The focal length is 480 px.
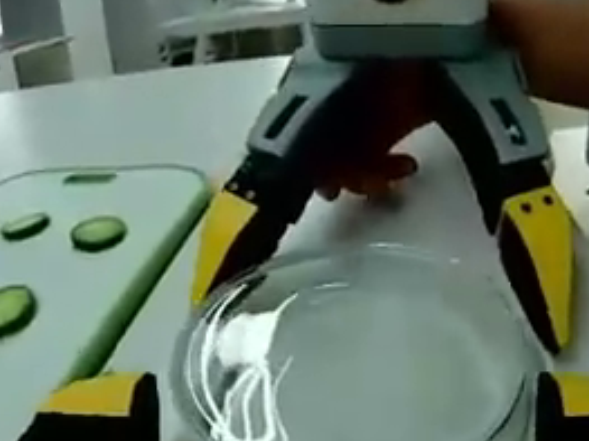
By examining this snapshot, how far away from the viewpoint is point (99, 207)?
0.267m

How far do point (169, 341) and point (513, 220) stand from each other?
13.0 centimetres

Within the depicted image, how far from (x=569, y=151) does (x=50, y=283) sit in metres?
2.318

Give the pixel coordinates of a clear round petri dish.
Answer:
[357, 372]

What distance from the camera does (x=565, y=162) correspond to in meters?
1.881

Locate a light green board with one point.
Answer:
(75, 274)

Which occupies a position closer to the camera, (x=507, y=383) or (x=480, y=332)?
(x=507, y=383)

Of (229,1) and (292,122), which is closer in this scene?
(292,122)

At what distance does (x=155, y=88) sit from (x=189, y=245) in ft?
1.359

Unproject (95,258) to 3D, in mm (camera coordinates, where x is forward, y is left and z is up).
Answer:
(216, 97, -21)

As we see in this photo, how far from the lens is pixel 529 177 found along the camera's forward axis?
0.153 metres

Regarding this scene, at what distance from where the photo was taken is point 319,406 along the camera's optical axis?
136 mm

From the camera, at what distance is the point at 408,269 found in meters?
0.186

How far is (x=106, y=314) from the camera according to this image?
177 mm

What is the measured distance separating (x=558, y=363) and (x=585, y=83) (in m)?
0.193

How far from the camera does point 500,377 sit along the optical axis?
0.432 feet

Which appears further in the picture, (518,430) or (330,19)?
(330,19)

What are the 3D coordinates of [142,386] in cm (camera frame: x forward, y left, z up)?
(11.1, 3.9, -4.3)

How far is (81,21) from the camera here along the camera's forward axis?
149.07 inches
